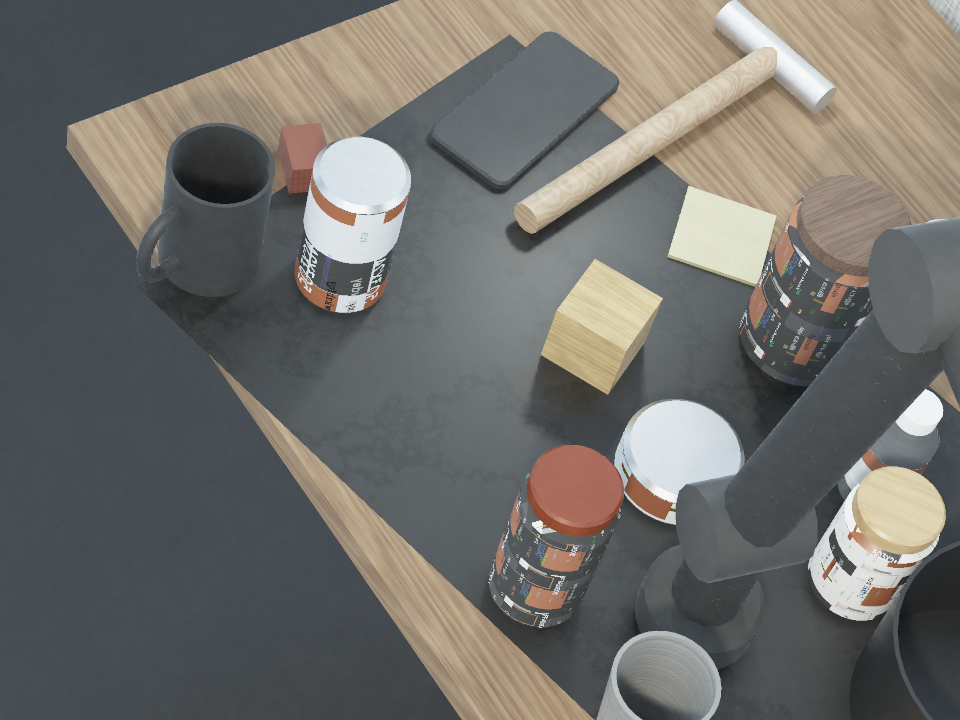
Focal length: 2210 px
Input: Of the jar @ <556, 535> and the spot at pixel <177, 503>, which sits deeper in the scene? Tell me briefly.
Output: The spot at pixel <177, 503> is further.
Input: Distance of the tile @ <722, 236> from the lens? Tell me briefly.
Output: 1.6 metres from the camera.
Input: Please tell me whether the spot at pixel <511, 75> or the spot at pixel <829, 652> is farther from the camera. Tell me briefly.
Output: The spot at pixel <511, 75>.
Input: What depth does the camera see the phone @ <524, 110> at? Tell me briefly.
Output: Around 1.7 metres.
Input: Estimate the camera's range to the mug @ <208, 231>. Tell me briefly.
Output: Maybe 1.5 metres.
